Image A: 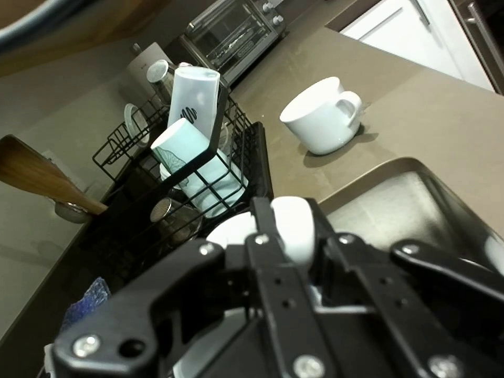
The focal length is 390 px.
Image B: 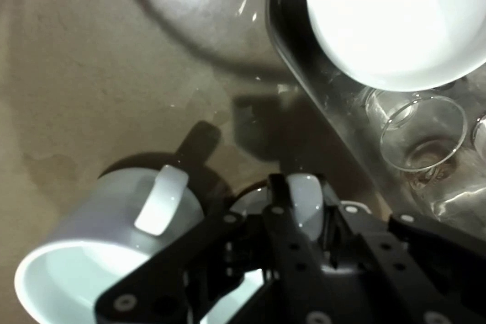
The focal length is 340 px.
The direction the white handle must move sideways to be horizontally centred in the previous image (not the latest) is left.
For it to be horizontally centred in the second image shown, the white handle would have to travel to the right.
